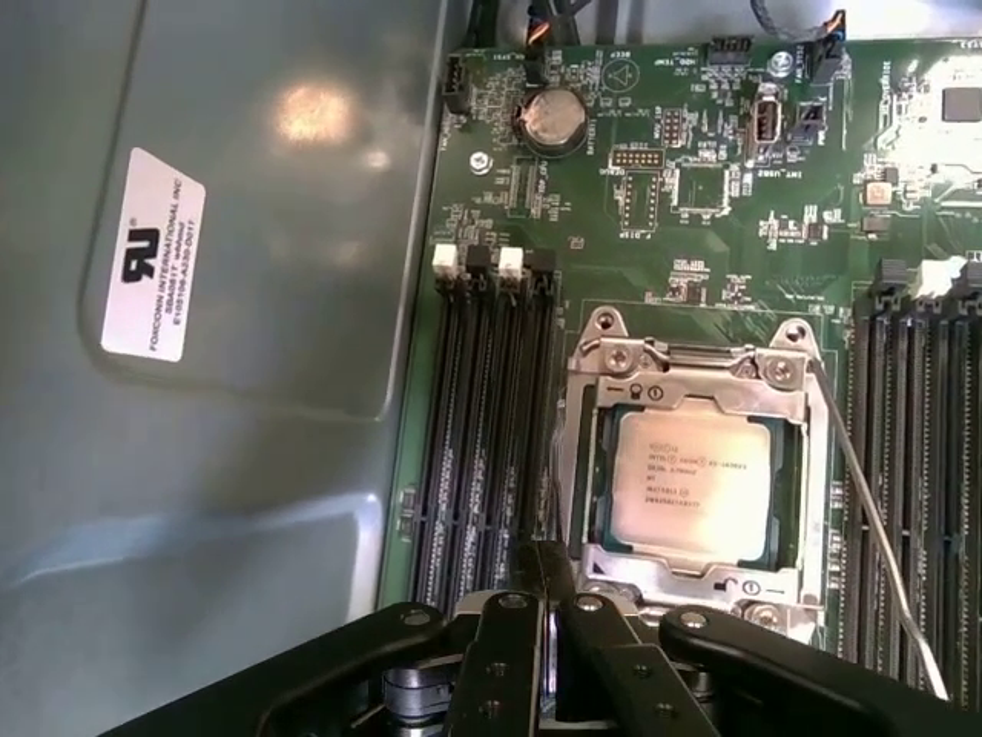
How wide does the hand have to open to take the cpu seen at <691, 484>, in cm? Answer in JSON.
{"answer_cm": 4.4}
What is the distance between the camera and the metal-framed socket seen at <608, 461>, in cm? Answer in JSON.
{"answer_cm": 17.7}
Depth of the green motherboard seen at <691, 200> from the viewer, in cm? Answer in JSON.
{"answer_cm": 19.0}
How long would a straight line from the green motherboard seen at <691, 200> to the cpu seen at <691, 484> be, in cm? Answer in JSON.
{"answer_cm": 8.8}
